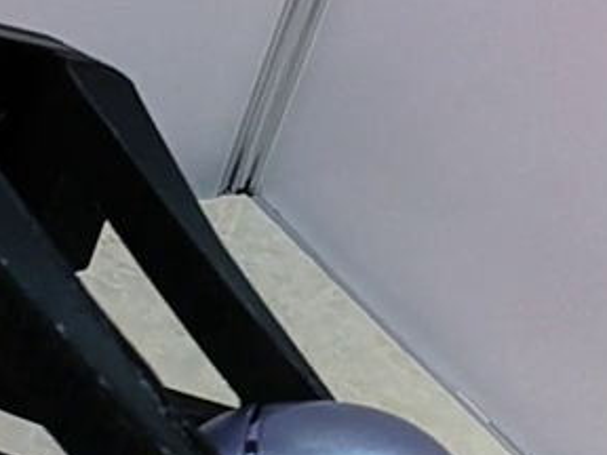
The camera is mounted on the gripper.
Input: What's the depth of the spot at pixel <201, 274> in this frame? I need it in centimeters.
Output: 10.3 cm.
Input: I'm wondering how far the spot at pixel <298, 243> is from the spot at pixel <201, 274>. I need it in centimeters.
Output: 70.3 cm.
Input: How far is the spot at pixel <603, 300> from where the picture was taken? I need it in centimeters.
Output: 56.8 cm.
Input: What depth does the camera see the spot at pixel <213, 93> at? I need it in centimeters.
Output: 78.2 cm.
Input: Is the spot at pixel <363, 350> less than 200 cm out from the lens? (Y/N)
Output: Y.
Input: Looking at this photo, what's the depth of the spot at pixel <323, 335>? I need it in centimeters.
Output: 67.4 cm.
